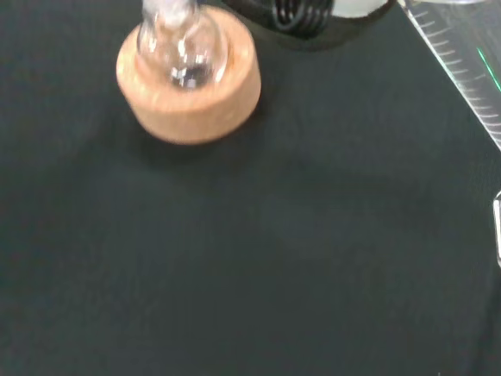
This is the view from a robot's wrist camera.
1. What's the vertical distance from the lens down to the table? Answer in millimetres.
about 250 millimetres
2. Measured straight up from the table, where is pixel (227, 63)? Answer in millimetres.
about 32 millimetres
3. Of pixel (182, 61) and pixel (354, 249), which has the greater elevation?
pixel (182, 61)
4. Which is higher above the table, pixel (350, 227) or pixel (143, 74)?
pixel (143, 74)
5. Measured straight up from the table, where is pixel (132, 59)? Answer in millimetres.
about 35 millimetres
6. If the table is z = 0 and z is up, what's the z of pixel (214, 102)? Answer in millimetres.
about 25 millimetres
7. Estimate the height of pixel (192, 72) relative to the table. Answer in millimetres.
about 35 millimetres
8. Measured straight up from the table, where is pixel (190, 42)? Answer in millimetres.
about 45 millimetres
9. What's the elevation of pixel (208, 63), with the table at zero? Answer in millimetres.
about 36 millimetres
